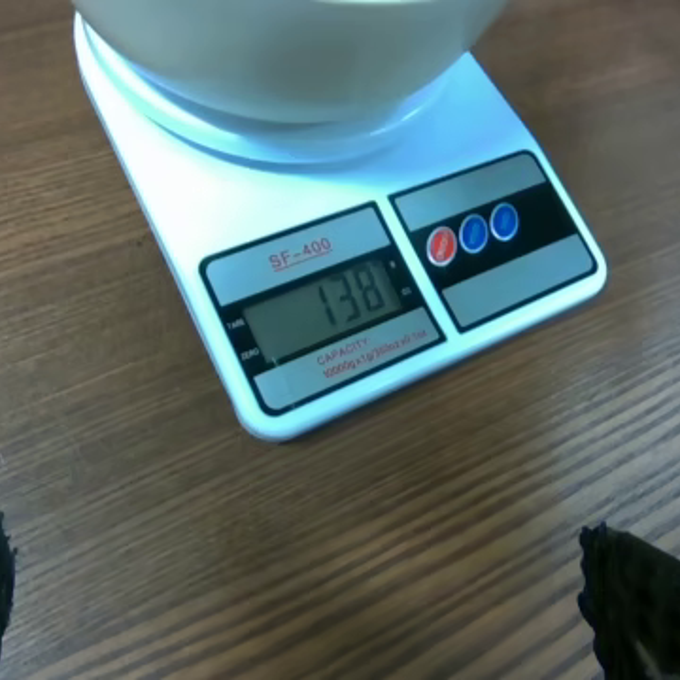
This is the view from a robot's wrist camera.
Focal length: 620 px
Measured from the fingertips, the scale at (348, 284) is 12.2 cm away.
